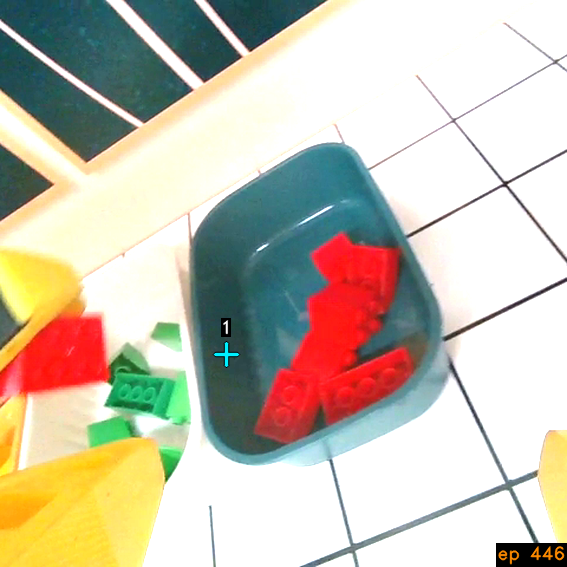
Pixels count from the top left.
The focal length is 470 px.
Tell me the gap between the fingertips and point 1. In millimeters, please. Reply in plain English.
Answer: 270 millimetres away.
